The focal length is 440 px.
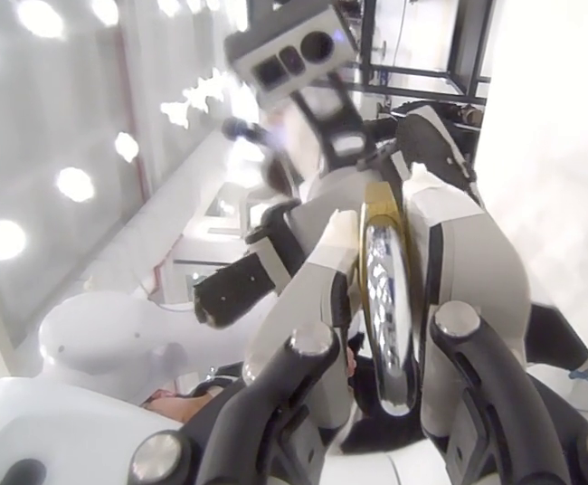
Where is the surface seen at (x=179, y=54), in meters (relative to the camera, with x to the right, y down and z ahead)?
(-1.453, -2.403, 5.897)

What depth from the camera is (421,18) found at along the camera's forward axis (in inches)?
153.34

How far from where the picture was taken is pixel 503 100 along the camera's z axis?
0.500 meters

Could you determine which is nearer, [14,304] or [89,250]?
[14,304]

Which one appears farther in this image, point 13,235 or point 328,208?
point 13,235

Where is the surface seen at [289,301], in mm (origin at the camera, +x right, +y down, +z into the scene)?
(-1, 14, 105)

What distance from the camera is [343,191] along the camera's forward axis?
0.227 m

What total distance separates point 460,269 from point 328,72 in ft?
0.645

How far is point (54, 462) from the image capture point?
0.336m

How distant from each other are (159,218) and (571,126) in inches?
241.74

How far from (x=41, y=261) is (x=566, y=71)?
5867mm

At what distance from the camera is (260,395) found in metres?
0.080

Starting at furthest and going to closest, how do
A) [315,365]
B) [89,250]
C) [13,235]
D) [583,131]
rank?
[89,250], [13,235], [583,131], [315,365]

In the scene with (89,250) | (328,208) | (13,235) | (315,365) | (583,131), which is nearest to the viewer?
(315,365)

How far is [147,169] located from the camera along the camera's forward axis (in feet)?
20.389

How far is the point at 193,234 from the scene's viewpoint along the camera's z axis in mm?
6173

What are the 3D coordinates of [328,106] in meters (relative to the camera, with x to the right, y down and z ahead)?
(0.021, -0.087, 0.279)

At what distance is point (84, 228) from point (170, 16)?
9.052 ft

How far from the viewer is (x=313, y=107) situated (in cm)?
27.9

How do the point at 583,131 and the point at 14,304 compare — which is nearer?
the point at 583,131

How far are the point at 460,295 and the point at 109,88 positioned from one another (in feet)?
20.257

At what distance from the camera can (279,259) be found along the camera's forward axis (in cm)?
23.6

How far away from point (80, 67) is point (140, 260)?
2.281 meters
